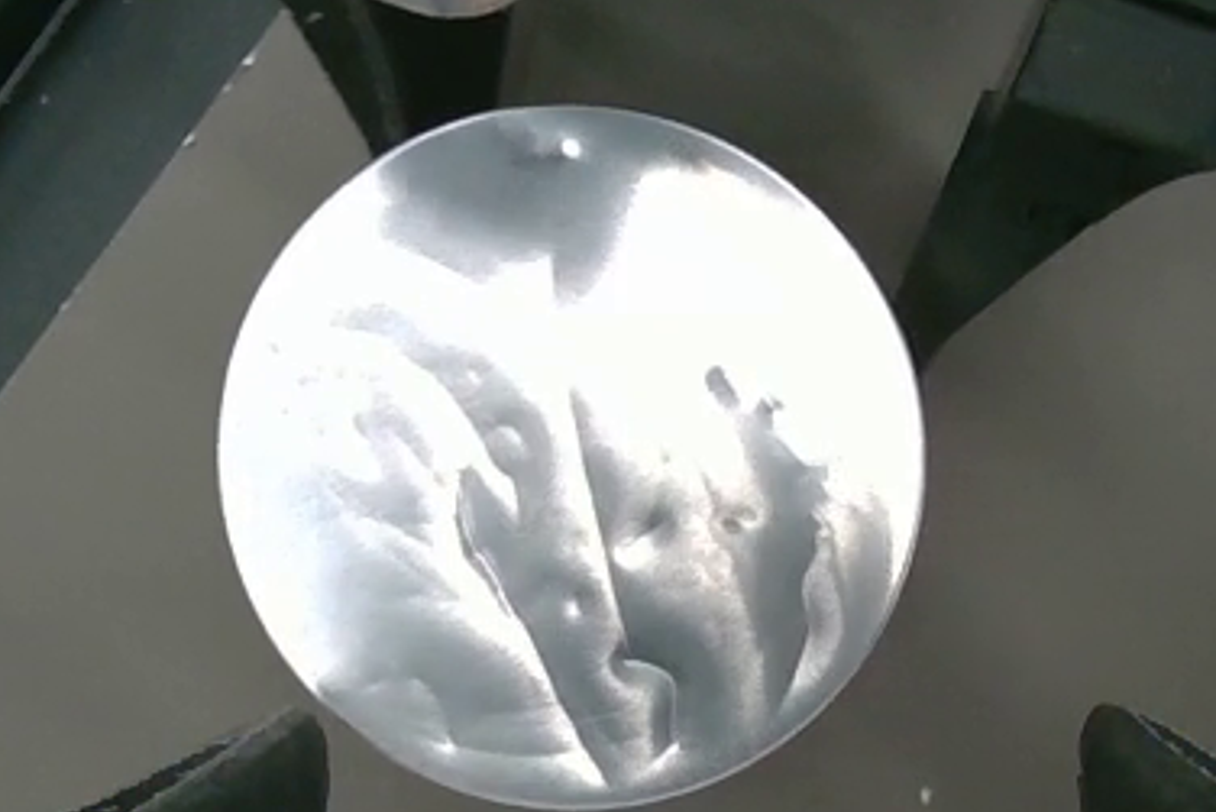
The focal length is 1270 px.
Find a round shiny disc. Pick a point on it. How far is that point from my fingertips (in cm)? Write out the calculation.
Where the fingertips would meet: pixel (698, 756), depth ≈ 14.9 cm
Round shiny disc: pixel (577, 435), depth ≈ 14.9 cm
Ahead = object depth − fingertip depth = 14.9 − 14.9 = 0.0 cm
Right of the fingertips ≈ -1.4 cm
Down from the fingertips ≈ -3.8 cm
Distance = √(ahead² + right² + down²) = √(0.0² + (-1.4)² + (-3.8)²) = 4.0 cm
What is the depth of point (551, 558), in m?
0.15
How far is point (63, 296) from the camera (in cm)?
25.7
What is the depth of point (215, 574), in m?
0.25
